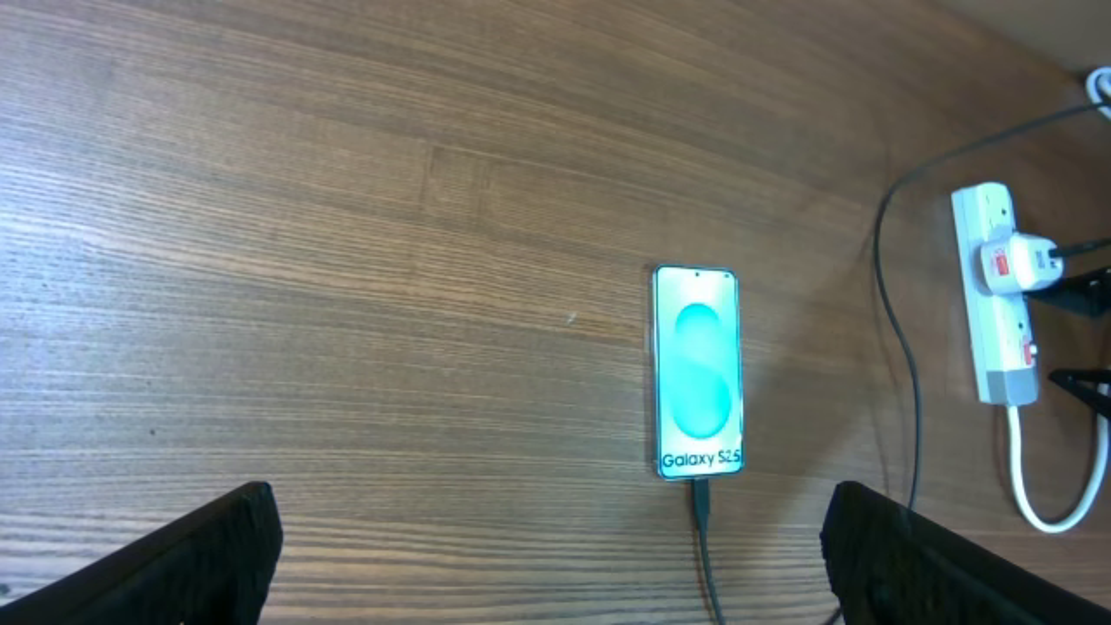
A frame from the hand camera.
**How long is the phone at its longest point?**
144 millimetres

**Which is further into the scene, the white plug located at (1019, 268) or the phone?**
the white plug

